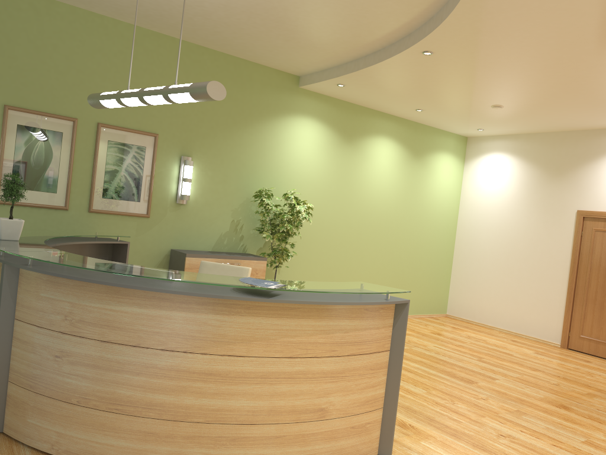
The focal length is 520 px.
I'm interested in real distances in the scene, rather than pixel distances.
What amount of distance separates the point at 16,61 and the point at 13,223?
7.67 feet

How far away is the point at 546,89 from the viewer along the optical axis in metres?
6.16

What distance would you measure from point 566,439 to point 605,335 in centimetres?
399

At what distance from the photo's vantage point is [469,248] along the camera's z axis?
949 centimetres

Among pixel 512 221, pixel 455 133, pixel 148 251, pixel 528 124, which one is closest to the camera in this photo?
pixel 148 251

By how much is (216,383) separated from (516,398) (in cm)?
355

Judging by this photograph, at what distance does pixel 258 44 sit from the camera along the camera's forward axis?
20.2ft

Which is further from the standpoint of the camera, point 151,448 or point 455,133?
point 455,133

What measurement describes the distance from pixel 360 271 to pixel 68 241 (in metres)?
4.71

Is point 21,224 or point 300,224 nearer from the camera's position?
point 21,224

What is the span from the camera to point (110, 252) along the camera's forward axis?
5.70m

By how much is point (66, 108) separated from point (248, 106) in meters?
2.26

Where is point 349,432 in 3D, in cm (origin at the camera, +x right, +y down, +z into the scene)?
(29, 129, 331)

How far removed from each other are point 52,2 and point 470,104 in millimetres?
5285

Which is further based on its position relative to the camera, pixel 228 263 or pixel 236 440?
pixel 228 263

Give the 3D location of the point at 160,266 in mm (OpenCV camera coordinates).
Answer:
(-1735, 472, 6397)

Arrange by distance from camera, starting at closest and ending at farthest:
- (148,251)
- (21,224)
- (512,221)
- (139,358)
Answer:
(139,358)
(21,224)
(148,251)
(512,221)

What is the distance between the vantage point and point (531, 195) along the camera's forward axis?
8.62m

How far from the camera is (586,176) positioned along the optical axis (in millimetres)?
7942

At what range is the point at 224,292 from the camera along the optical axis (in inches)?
116

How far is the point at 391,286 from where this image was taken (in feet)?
29.0

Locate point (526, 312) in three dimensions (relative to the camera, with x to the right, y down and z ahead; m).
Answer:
(3.64, 1.38, 8.53)

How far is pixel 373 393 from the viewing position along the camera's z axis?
3.43 metres
